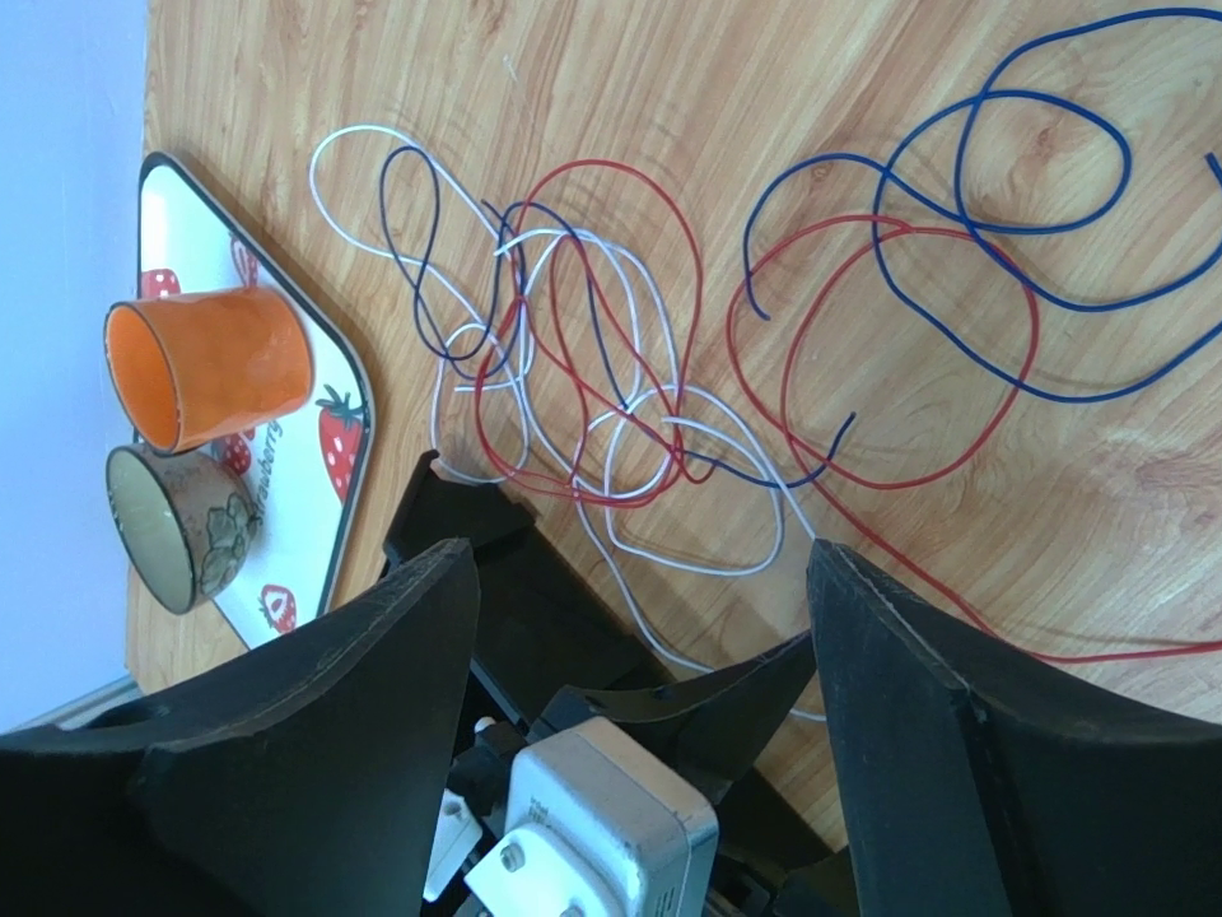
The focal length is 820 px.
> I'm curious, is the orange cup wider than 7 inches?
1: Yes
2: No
2
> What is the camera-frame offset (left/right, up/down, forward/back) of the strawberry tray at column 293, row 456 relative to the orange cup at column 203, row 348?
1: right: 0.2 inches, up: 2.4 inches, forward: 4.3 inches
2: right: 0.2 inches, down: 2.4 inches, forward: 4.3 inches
2
